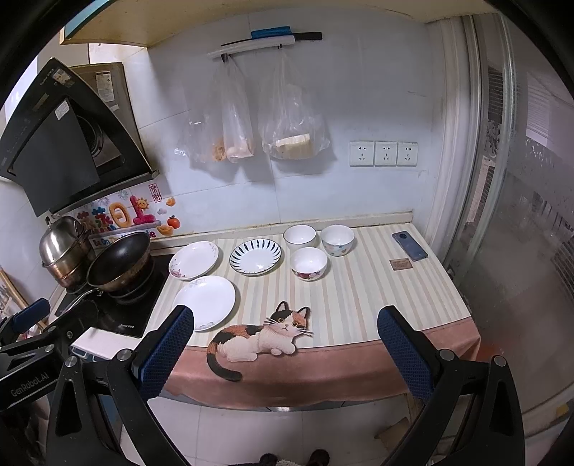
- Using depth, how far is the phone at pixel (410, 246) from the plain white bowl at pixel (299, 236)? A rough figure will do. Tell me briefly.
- Around 41 centimetres.
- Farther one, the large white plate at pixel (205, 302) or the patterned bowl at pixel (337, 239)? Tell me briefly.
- Farther: the patterned bowl
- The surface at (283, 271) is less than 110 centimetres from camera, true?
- yes
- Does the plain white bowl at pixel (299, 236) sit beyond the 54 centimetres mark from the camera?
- yes
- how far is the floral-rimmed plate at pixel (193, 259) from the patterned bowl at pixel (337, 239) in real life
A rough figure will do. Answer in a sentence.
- They're about 55 centimetres apart.
